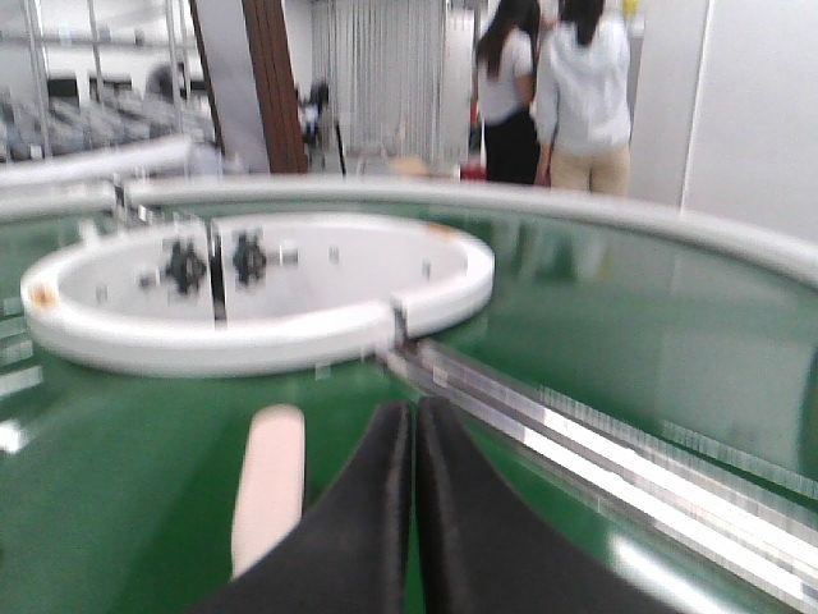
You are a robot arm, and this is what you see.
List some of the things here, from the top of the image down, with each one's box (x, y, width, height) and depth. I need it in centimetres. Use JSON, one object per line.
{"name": "black plastic part", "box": [233, 232, 34, 55], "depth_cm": 111.7}
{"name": "black plastic part", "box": [165, 239, 42, 56], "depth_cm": 103.9}
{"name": "metal rail", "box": [380, 340, 438, 273], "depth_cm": 41.6}

